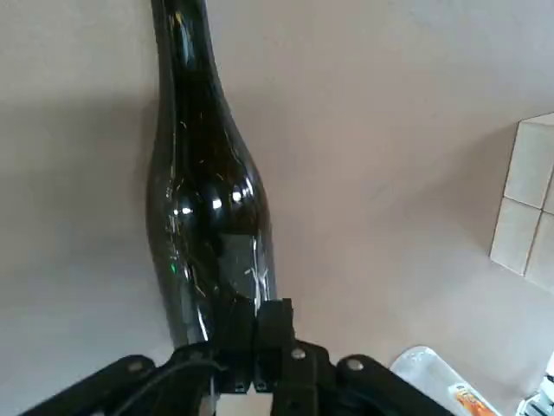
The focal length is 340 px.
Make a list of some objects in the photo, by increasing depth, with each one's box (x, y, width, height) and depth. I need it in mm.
1. dark glass bottle: [147, 0, 129, 347]; 208 mm
2. white tiled block: [505, 121, 49, 87]; 393 mm
3. white tiled block: [491, 198, 49, 78]; 428 mm
4. white plastic object: [390, 346, 110, 70]; 479 mm

